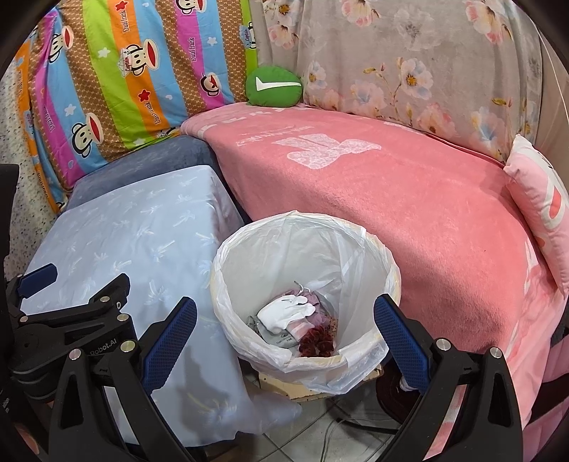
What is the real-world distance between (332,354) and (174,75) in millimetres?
1321

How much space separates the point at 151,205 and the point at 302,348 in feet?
1.49

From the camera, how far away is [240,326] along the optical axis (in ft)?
0.71

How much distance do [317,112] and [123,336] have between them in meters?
1.14

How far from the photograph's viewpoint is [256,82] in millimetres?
1067

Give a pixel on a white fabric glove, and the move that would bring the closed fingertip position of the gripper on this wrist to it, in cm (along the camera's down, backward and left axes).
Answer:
[284, 312], offset (10.2, -27.4, 0.3)

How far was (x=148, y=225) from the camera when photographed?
39.1 centimetres

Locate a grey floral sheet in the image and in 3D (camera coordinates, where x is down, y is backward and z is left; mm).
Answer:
[409,71], at (-659, -572, -483)

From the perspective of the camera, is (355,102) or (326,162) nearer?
(326,162)

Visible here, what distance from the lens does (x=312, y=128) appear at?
68.8 cm

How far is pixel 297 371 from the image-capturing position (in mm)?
185

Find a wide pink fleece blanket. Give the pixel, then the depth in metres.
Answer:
[409,213], 0.320 metres

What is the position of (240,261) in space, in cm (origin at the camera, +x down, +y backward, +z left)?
(3.3, -33.6, 7.0)

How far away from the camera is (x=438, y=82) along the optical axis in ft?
1.67

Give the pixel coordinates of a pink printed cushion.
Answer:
[537,206]

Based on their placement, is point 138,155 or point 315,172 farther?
point 138,155

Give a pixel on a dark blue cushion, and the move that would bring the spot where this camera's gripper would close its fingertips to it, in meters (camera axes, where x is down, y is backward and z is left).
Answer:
(142, 163), offset (-0.359, -0.623, 0.612)

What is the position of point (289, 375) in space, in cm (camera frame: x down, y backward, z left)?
(13.8, -19.4, -0.3)

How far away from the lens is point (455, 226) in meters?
0.29

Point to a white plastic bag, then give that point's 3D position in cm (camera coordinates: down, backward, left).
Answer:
[359,248], at (1.5, -33.3, -11.5)

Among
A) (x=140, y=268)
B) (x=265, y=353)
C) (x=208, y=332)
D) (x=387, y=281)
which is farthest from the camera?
(x=140, y=268)

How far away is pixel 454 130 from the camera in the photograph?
58.0 cm

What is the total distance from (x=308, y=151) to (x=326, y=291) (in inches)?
13.10
